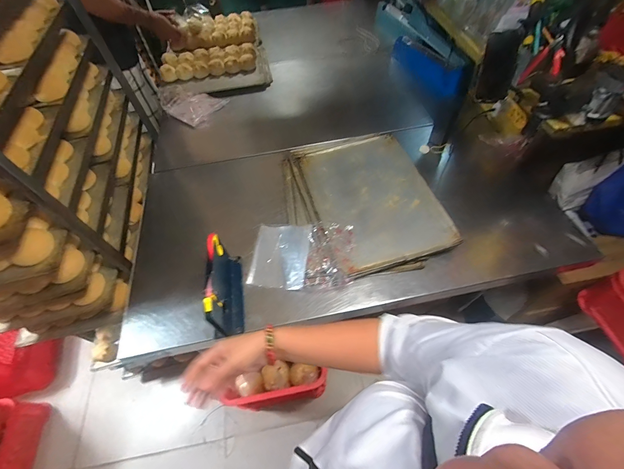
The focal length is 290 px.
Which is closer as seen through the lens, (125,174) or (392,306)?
(392,306)

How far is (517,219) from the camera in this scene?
3.307 feet

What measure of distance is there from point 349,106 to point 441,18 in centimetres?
48.6

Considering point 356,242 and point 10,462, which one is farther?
point 10,462

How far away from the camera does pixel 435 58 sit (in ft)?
4.082

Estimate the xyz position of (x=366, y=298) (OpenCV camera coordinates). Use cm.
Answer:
(13.6, 15.8, 72.6)

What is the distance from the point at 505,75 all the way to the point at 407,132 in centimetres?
32.8

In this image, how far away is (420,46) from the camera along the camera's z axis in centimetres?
132.8

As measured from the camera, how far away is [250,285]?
74.6cm

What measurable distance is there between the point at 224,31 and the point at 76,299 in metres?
1.420

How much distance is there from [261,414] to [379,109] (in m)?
1.434

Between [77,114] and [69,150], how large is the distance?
0.170m

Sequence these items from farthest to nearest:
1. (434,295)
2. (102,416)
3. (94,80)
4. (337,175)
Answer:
(102,416) > (94,80) > (337,175) > (434,295)

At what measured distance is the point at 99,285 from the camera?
78.9cm

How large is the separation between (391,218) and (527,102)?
1.642ft

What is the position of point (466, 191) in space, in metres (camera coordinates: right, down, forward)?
(0.557, -0.155, 1.053)

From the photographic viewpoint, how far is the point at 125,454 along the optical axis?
1173mm

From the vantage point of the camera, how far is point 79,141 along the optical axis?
850mm

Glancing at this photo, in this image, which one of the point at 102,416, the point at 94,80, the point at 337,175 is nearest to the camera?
the point at 337,175

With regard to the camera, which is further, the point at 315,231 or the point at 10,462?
the point at 10,462

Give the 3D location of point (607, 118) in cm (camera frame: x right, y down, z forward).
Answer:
(75.0, -29.5, 74.5)

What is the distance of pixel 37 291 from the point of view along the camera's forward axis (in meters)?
0.696

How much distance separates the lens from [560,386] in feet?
0.681
